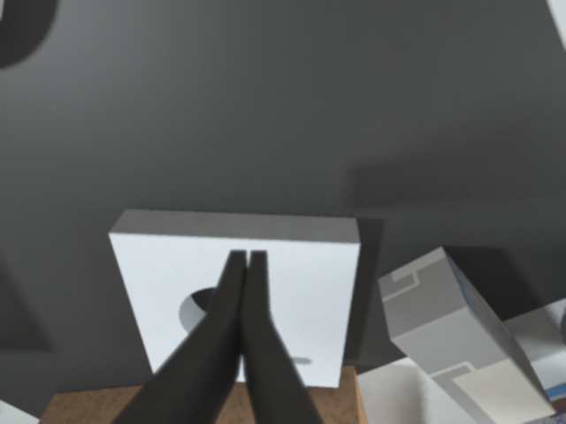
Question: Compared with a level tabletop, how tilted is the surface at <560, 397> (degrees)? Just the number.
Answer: 58

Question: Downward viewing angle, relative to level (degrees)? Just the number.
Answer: 55

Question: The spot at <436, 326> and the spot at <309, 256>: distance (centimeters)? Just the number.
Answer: 5

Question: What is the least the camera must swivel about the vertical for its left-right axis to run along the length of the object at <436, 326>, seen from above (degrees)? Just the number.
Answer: 49

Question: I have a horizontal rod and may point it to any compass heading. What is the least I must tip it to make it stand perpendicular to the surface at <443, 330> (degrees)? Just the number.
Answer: 90

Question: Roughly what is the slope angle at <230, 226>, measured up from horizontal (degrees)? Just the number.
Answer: 90

